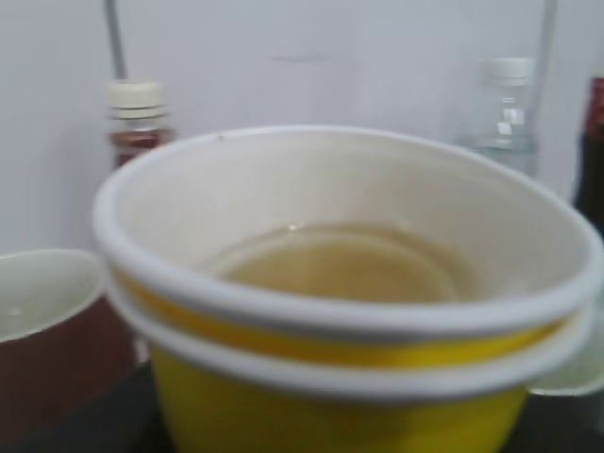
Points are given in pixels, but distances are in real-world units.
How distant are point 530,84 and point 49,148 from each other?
446 mm

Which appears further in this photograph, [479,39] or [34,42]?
[479,39]

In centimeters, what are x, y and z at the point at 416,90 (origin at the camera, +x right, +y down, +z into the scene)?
(10.6, -11.1, 42.9)

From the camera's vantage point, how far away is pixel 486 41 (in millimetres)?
437

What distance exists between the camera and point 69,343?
18.6cm

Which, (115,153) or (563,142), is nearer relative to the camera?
(115,153)

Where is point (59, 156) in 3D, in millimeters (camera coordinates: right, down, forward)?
(-176, -40, 340)

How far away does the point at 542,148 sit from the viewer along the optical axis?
513 millimetres

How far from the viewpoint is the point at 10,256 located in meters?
0.232

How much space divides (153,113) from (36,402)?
0.538ft

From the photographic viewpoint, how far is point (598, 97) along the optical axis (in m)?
0.354

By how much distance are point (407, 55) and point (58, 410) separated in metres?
0.368

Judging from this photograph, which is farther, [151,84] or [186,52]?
[186,52]

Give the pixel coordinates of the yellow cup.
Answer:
[344, 312]

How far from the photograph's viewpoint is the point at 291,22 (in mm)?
368

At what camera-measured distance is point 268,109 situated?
38.6 centimetres

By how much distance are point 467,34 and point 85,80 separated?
0.326 metres

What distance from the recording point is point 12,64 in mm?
311
